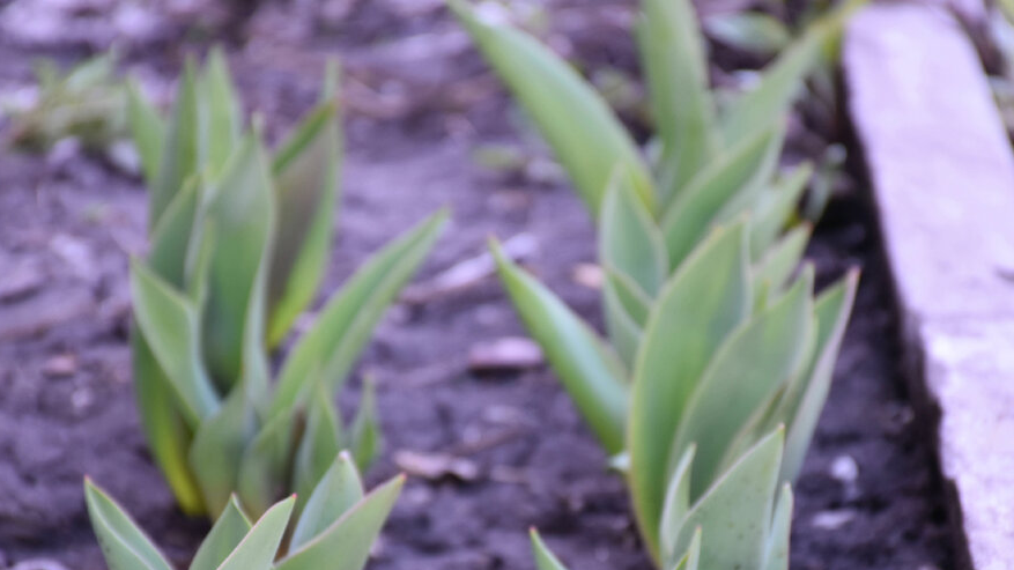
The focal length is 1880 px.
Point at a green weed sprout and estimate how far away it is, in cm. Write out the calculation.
Position in the image: (249, 300)
Endpoints: (216, 50), (258, 512)
Apparent size = sqrt((258 - 216)^2 + (512 - 50)^2) = 464 px
Physical size ≈ 17.1 cm
Distance = focal length * physical size / apparent size = 1880 * 17.1 / 464 = 69.3 cm
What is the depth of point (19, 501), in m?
0.73
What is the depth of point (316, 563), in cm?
55.4
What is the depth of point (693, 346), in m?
0.66
